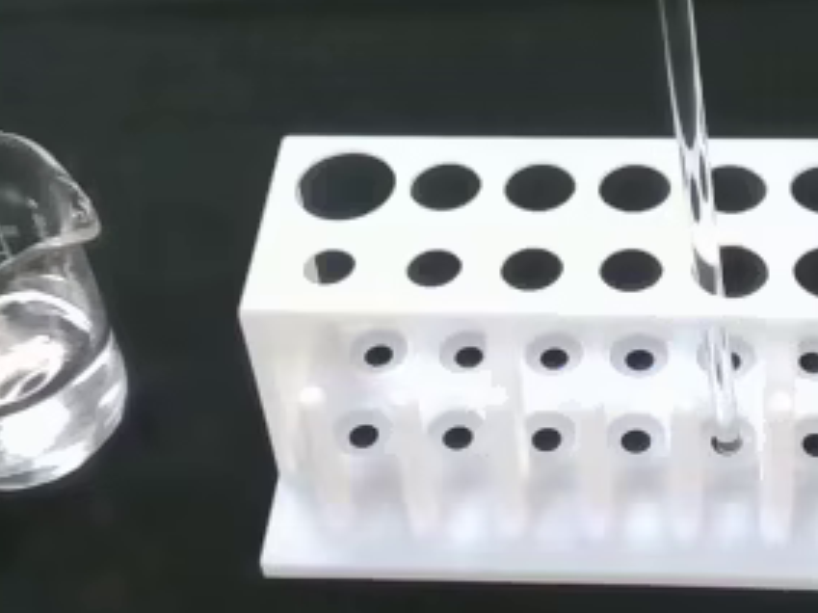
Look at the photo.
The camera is 470 mm above the table.
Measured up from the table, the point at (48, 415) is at 27 mm.
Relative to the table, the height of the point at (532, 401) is 40 mm.
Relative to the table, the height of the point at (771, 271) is 88 mm.
